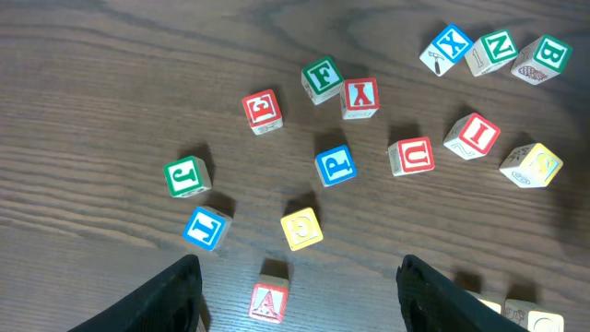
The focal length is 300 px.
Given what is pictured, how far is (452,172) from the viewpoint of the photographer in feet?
0.980

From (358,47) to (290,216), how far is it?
0.621 ft

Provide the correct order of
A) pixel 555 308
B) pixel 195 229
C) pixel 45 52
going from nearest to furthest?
pixel 195 229
pixel 555 308
pixel 45 52

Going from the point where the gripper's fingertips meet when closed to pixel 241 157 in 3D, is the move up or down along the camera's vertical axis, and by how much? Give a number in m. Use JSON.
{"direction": "up", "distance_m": 0.043}

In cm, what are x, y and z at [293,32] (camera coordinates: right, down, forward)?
(-0.4, -14.1, 31.6)

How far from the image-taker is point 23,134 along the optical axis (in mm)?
303

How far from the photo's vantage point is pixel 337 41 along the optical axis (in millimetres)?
314

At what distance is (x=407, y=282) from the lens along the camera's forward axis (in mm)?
83

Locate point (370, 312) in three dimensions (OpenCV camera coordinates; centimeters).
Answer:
(7.0, 13.8, 28.3)

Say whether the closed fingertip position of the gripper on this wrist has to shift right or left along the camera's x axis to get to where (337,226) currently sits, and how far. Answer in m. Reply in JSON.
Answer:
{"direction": "right", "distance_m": 0.041}

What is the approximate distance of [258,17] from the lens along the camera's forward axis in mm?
318

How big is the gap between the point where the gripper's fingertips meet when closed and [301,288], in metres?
0.208

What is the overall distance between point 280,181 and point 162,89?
0.508 feet

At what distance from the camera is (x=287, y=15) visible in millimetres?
318

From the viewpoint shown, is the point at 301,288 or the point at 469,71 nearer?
the point at 301,288

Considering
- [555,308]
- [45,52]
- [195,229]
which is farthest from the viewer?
[45,52]

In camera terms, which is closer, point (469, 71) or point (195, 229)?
point (195, 229)

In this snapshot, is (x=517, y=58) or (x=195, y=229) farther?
(x=517, y=58)

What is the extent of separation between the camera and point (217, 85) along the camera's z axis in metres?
0.309

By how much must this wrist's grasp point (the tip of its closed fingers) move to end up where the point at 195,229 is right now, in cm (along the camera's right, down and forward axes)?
(-8.8, 2.1, 16.6)

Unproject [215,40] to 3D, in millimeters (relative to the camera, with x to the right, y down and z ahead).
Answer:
(-86, -133, 315)

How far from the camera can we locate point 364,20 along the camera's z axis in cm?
31.7

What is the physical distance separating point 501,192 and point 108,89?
0.414 meters

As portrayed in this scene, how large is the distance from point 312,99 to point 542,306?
0.981 feet

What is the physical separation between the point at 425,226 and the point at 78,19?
0.421m

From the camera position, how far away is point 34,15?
0.318 metres

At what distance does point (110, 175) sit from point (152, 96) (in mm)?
91
